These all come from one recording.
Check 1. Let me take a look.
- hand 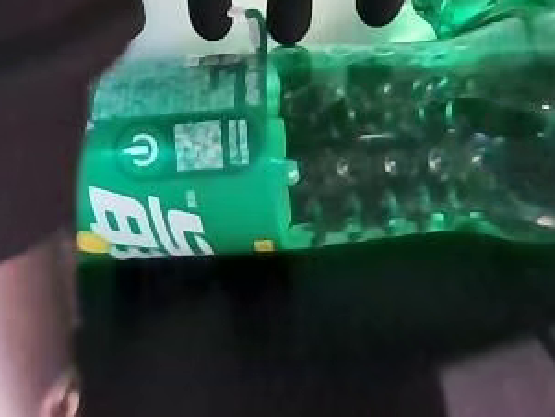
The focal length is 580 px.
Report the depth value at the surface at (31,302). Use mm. Approximately 68 millimeters.
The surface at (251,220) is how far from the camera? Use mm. Roughly 163 millimeters from the viewpoint.
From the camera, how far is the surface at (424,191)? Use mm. I'd estimate 167 millimeters.
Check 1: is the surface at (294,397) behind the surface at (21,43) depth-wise yep
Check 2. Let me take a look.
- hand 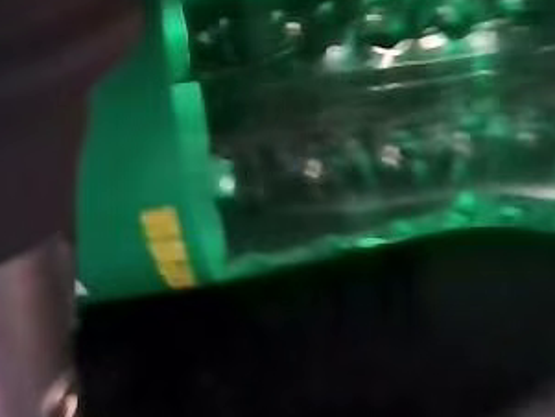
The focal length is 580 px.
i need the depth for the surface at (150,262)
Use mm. Around 102 millimeters.
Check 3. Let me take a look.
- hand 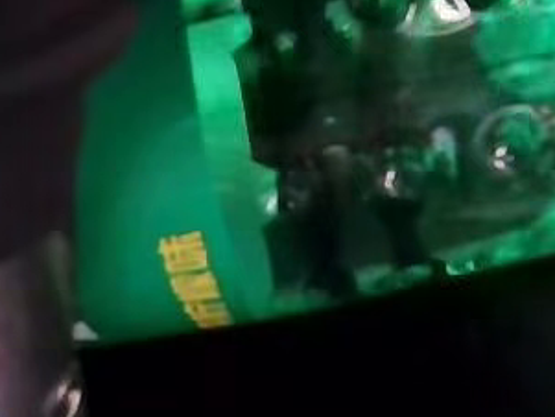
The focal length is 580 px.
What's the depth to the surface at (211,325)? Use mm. I'd say 101 millimeters.
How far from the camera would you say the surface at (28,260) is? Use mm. Maybe 65 millimeters.
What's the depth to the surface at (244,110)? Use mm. Approximately 83 millimeters.
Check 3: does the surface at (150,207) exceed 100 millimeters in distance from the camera nope
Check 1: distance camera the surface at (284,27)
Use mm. Approximately 160 millimeters.
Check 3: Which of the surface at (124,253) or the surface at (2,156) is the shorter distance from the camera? It's the surface at (2,156).
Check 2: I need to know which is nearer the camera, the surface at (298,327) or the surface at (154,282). It looks like the surface at (154,282) is nearer.
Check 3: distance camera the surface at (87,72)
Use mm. I'd say 58 millimeters.
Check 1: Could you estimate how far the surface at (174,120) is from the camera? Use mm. Somewhere near 155 millimeters.
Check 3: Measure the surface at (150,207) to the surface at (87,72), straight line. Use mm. They're about 31 millimeters apart.
